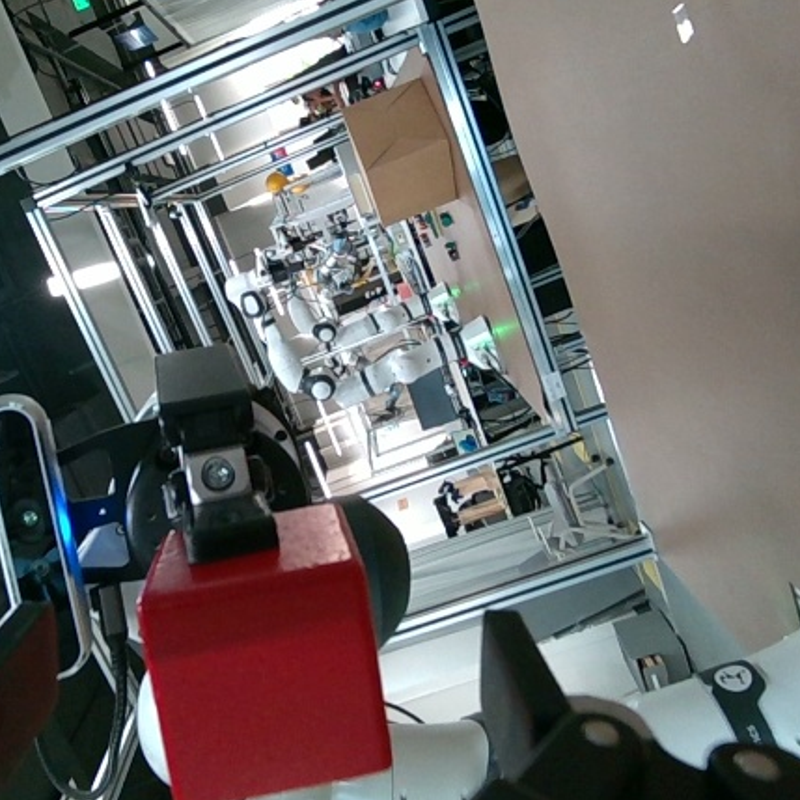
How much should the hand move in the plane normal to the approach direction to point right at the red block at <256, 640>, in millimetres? Left: 8 mm, down: 27 mm.
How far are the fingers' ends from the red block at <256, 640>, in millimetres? Approx. 51 mm.
